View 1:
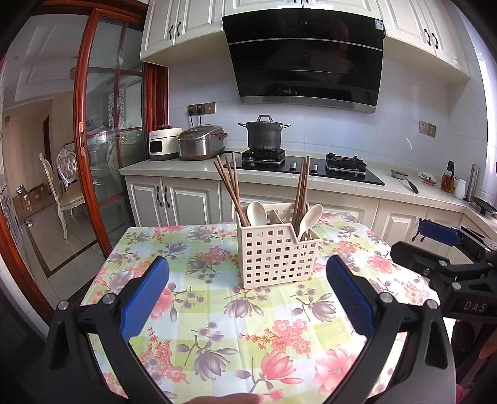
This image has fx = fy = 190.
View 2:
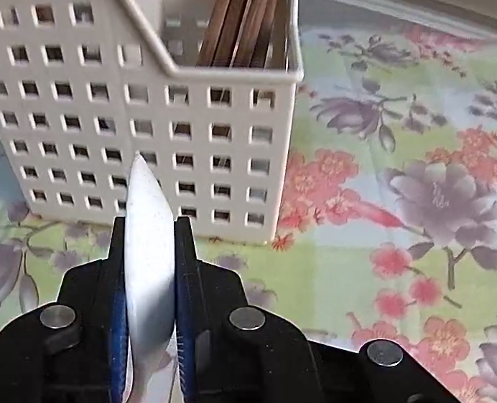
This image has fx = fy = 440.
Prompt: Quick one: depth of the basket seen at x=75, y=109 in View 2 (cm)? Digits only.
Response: 18.0

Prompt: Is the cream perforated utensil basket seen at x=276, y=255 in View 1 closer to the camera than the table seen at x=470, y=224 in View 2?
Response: No

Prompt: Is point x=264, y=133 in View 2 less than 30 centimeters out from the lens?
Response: Yes

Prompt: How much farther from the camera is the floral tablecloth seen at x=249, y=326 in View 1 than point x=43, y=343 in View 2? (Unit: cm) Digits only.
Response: 20.4

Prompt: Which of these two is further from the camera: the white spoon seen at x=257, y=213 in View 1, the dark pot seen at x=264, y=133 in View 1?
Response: dark pot

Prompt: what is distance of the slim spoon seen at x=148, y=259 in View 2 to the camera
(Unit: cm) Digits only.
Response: 9.8

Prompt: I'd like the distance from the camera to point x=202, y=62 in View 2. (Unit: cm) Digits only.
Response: 20.3

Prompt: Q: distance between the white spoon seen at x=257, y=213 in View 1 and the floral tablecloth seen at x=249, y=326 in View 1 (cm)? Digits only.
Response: 21.3

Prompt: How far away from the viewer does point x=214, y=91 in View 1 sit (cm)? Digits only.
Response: 129.1

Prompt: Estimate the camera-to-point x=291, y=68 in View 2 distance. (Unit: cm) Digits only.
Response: 16.5

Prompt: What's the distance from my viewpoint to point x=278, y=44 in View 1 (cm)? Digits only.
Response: 79.0

